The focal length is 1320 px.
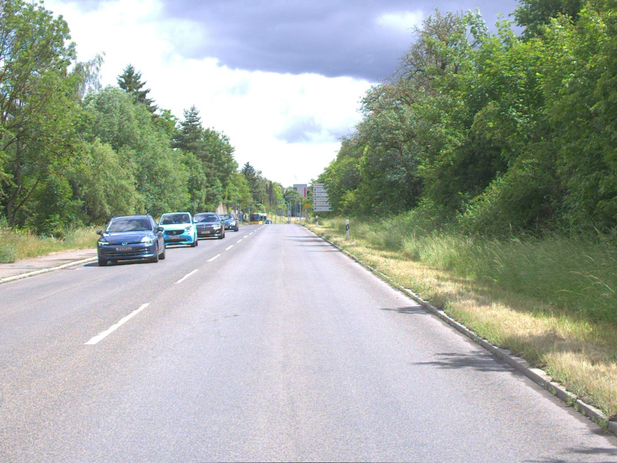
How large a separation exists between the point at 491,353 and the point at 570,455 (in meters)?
5.87

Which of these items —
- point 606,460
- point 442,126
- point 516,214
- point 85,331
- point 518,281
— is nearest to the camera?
point 606,460

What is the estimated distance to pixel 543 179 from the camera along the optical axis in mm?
36785

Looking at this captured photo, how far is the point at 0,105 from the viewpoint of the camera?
59.7 meters

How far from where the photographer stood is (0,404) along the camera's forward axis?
10.3 metres

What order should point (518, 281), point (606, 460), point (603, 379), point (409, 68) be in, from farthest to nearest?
point (409, 68) > point (518, 281) > point (603, 379) > point (606, 460)

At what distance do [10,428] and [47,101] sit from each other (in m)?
53.0

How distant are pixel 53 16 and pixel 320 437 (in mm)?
51396

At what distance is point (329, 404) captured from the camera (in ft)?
34.2

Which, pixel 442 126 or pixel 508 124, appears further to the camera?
pixel 442 126

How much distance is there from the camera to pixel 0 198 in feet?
174

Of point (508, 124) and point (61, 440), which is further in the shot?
point (508, 124)

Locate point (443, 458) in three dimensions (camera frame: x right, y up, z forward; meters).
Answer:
(0.83, -1.40, 8.19)

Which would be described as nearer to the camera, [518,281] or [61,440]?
[61,440]

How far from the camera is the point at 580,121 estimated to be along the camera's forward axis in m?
33.7

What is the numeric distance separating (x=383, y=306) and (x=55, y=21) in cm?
4024

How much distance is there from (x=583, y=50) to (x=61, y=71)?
32.0 m

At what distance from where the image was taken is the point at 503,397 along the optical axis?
1084cm

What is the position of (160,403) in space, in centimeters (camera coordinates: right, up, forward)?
(-118, -136, 1054)

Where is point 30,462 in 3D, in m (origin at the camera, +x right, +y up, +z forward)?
(-1.68, -1.39, 8.00)

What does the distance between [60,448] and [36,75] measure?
4992 cm

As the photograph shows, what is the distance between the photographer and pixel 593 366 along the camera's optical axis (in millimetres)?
11437

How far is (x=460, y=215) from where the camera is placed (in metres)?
52.0
